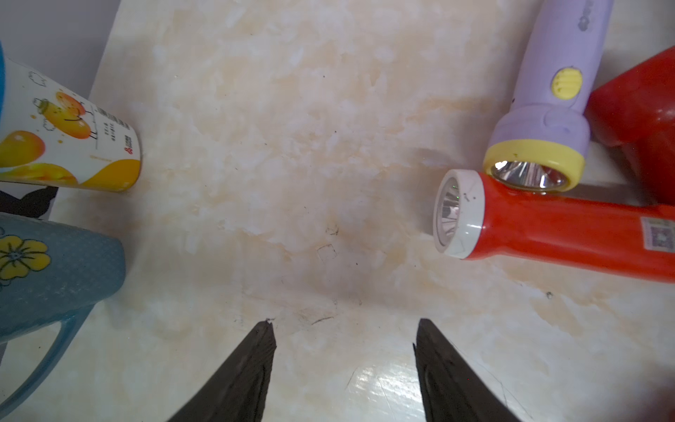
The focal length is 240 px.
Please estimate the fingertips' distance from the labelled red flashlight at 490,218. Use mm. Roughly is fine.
Looks like 87 millimeters.

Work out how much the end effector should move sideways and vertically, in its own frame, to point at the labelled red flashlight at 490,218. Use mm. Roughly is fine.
The gripper should go 73 millimeters to the right and 31 millimeters up.

